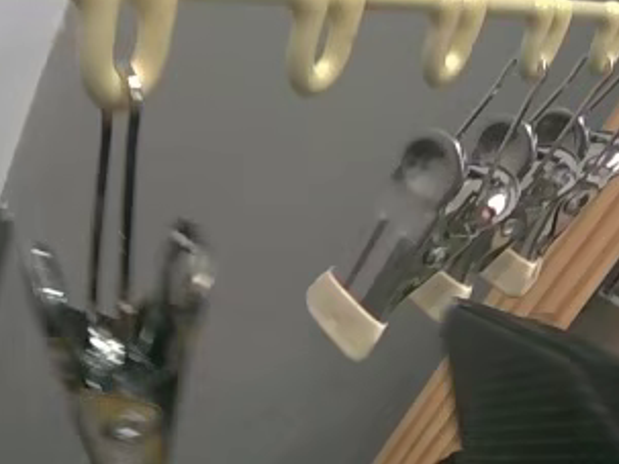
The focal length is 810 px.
Prompt: depth from camera for point (554, 397)
(in inches)
Response: Around 3.4 inches

Prompt: what is distance of point (607, 391) to the camera
(in inches)
Response: Around 3.3 inches

Prompt: Point (603, 399) — depth in inches?
Response: Around 3.3 inches

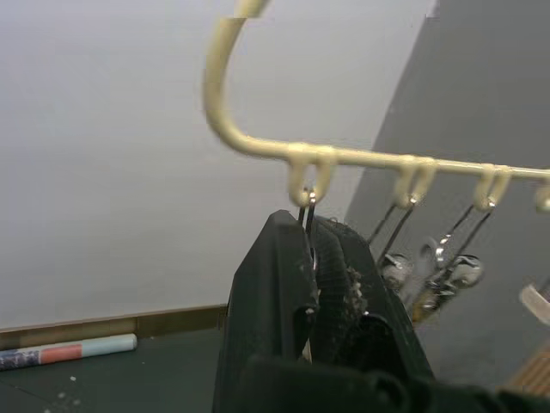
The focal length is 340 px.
Prompt: depth from camera for point (65, 345)
(in inches)
Response: Around 31.8 inches

Prompt: what is distance of point (373, 287) to the camera
(in inches)
Response: Around 2.7 inches

Prompt: Point (261, 358) — depth in inches?
Response: Around 2.1 inches

